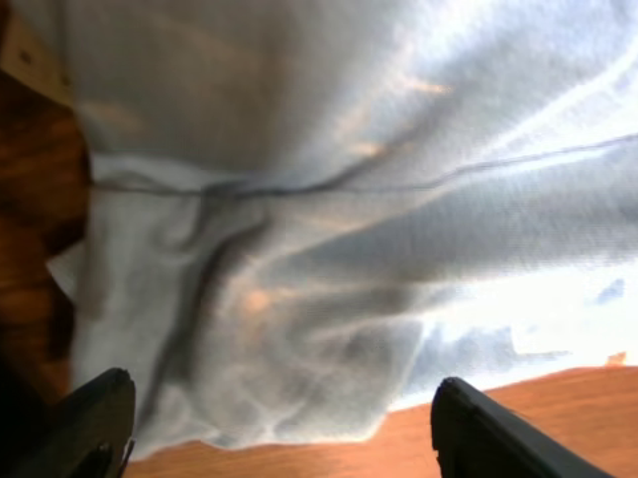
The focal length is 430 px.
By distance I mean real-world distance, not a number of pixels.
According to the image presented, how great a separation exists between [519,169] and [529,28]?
31 millimetres

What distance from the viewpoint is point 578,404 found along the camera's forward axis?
181 millimetres

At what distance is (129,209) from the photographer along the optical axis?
0.352ft

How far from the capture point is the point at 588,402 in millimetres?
181

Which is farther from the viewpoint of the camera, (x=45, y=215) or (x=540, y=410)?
(x=540, y=410)

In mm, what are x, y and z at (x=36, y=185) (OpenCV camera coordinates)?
(-71, -14, 103)

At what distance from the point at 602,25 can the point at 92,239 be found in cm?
13.1

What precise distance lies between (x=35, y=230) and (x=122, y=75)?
52mm

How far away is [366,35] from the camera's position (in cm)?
8.9

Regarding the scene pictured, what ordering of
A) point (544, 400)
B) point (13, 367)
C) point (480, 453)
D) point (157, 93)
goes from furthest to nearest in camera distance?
point (544, 400)
point (13, 367)
point (157, 93)
point (480, 453)

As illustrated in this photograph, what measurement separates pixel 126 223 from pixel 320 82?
2.39 inches

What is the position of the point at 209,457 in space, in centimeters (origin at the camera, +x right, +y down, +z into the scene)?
(-4.4, 8.7, 16.8)

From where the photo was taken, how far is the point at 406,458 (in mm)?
184

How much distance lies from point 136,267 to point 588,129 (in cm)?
11.8

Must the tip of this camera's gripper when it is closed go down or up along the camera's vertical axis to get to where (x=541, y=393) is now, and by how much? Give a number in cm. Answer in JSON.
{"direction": "down", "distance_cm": 2.6}

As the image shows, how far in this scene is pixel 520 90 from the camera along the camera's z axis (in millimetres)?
99

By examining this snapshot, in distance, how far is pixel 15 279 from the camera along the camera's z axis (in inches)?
4.52

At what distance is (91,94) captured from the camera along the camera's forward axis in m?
0.086

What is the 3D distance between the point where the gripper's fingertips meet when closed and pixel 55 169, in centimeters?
7.7

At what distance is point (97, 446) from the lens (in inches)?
2.50

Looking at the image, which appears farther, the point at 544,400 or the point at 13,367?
the point at 544,400

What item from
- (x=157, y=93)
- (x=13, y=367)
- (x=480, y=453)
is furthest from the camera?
(x=13, y=367)

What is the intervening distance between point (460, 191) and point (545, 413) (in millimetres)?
125

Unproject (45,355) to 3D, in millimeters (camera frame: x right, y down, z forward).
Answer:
(-87, 37, 130)

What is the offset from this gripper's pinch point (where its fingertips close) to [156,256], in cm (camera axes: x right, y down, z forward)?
(-3.5, -2.9, 1.6)

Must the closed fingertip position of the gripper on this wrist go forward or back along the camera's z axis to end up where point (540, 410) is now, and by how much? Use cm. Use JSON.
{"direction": "forward", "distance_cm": 8.5}

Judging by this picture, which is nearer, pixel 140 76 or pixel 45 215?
pixel 140 76
